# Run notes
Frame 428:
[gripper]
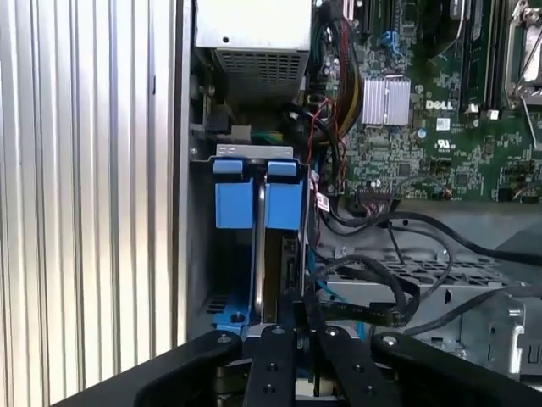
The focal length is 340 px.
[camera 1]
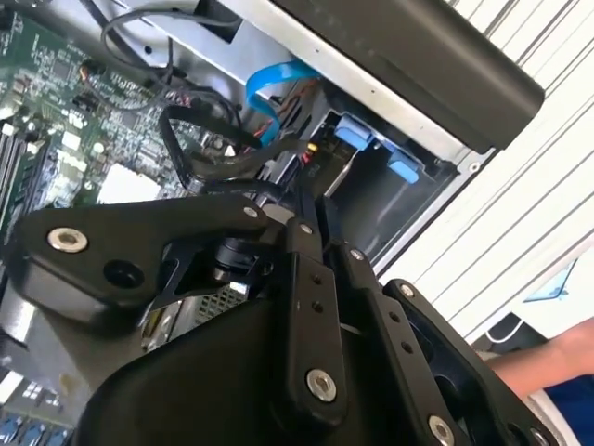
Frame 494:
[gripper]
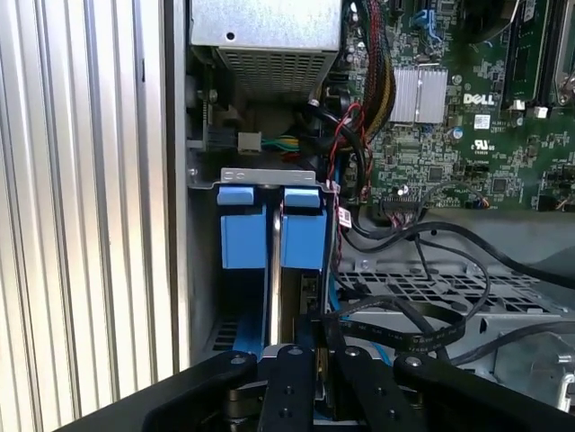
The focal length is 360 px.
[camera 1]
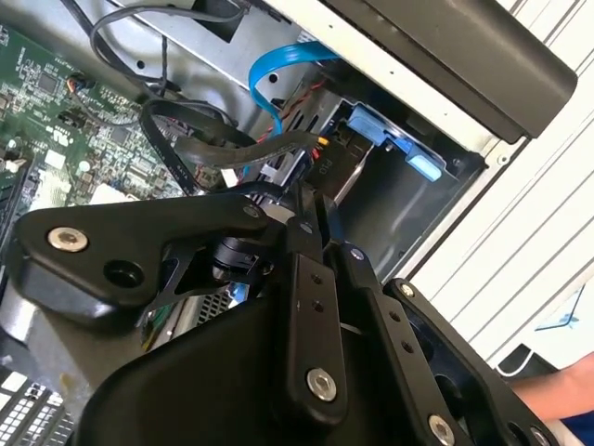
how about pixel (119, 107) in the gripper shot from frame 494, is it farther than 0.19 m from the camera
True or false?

True

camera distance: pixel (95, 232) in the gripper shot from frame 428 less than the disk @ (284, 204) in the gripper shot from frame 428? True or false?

False

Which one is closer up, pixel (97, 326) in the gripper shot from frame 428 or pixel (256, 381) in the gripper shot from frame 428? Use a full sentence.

Between pixel (97, 326) in the gripper shot from frame 428 and pixel (256, 381) in the gripper shot from frame 428, the one that comes first in depth is pixel (256, 381) in the gripper shot from frame 428.

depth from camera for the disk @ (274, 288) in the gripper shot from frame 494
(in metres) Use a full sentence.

The distance from the camera to the disk @ (274, 288) in the gripper shot from frame 494 is 0.182 m.

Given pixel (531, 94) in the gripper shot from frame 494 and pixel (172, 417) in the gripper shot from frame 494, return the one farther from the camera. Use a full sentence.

Between pixel (531, 94) in the gripper shot from frame 494 and pixel (172, 417) in the gripper shot from frame 494, the more distant from the lens is pixel (531, 94) in the gripper shot from frame 494.

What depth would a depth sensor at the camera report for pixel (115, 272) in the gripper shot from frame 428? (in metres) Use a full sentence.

Judging by eye, pixel (115, 272) in the gripper shot from frame 428 is 0.348 m from the camera.

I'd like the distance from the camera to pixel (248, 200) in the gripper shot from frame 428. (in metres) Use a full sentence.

Pixel (248, 200) in the gripper shot from frame 428 lies at roughly 0.194 m from the camera.

